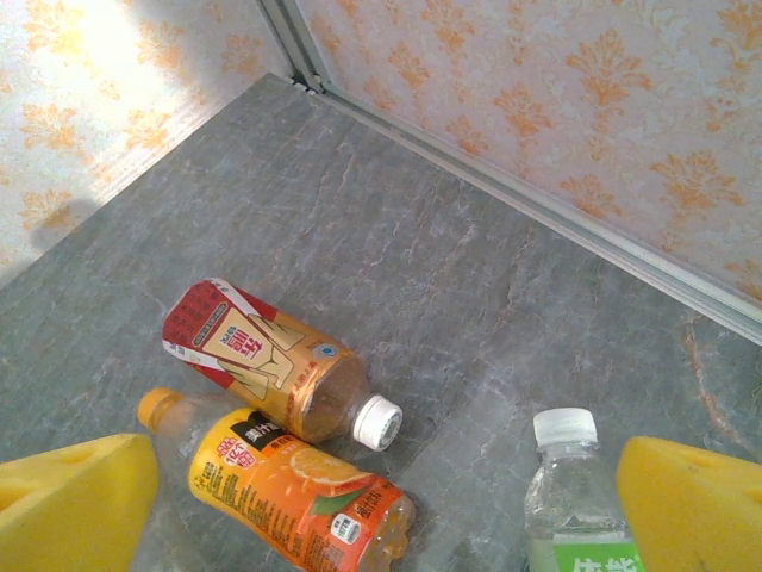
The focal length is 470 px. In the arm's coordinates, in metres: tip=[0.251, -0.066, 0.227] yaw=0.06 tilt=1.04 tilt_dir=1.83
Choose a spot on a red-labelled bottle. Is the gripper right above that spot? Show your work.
Red-labelled bottle: pixel (256, 358)
Spot straight below the gripper: (504, 528)
Gap right in the image ≈ -0.137 m
Gap up in the image ≈ 0.095 m
Image right, in the arm's axes = (cos(yaw), sin(yaw)) = (cos(0.06), sin(0.06)) = (0.998, 0.060)
Image up, in the arm's axes = (-sin(yaw), cos(yaw)) = (-0.060, 0.998)
Move = gap right × image right + gap up × image up = -0.137 × (0.998, 0.060) + 0.095 × (-0.060, 0.998) = (-0.142, 0.087) m
New position = tip + move = (0.251, -0.066) + (-0.142, 0.087) = (0.109, 0.021) m
Length of the move = √((-0.142)² + 0.087²) = 0.167 m
Lined up (within 0.02 m)? 0.167 ≥ 0.02, so no
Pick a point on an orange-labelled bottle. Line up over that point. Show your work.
Orange-labelled bottle: pixel (286, 477)
Spot straight below the gripper: (504, 528)
Gap right in the image ≈ -0.110 m
Gap up in the image ≈ 0.024 m
Image right, in the arm's axes = (cos(yaw), sin(yaw)) = (cos(0.06), sin(0.06)) = (0.998, 0.060)
Image up, in the arm's axes = (-sin(yaw), cos(yaw)) = (-0.060, 0.998)
Move = gap right × image right + gap up × image up = -0.110 × (0.998, 0.060) + 0.024 × (-0.060, 0.998) = (-0.111, 0.017) m
New position = tip + move = (0.251, -0.066) + (-0.111, 0.017) = (0.140, -0.049) m
Length of the move = √((-0.111)² + 0.017²) = 0.112 m
Lined up before the move (within 0.02 m)? 0.112 ≥ 0.02, so no
